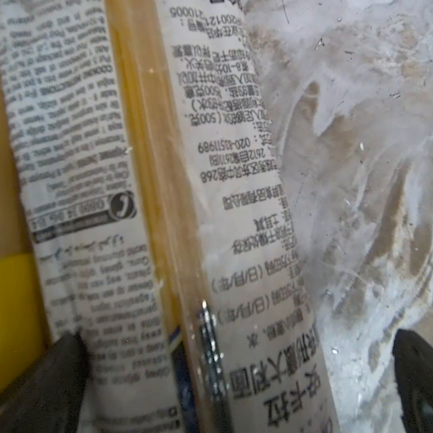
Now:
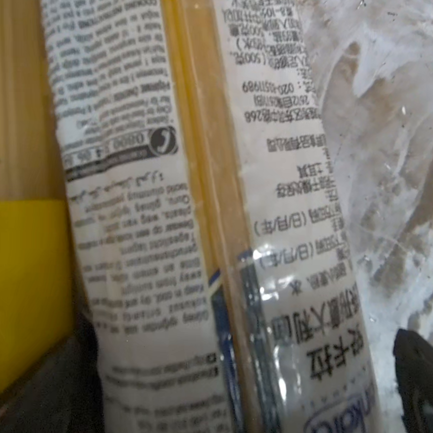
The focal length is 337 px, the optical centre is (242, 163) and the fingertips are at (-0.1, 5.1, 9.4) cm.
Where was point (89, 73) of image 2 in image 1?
[55, 139]
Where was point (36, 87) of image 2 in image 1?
[5, 148]
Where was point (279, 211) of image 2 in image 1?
[236, 267]
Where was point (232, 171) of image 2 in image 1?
[189, 232]
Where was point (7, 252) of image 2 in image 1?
out of view
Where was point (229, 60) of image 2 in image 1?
[185, 122]
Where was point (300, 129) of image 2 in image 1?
[257, 182]
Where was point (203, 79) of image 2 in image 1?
[159, 142]
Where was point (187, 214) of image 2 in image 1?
[147, 275]
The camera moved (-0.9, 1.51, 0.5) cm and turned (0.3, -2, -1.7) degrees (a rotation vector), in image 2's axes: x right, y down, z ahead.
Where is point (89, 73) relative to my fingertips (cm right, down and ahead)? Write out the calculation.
Same point in image 1: (55, 139)
Lens distortion: small, but non-square pixels can throw off triangulation
Depth ~ 8.5 cm
Right of the camera ~ -3.9 cm
Down from the camera ~ -2.1 cm
From the fingertips = (right, down, depth) - fingertips = (-3.9, -2.1, 8.5) - (-0.1, 5.1, 9.4) = (-3.8, -7.2, -0.9) cm
Between the fingers? no
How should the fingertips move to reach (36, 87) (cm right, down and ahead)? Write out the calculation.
Same point in image 1: (5, 148)
Lens distortion: small, but non-square pixels can throw off triangulation
Depth ~ 9.4 cm
Right of the camera = (x - centre x) * depth / focal length = (36 - 242) * 9.4 / 337 = -5.7 cm
Down from the camera = (y - centre y) * depth / focal length = (87 - 163) * 9.4 / 337 = -2.1 cm
From the fingertips = (right, down, depth) - fingertips = (-5.7, -2.1, 9.4) - (-0.1, 5.1, 9.4) = (-5.6, -7.2, 0.0) cm
Between the fingers? no
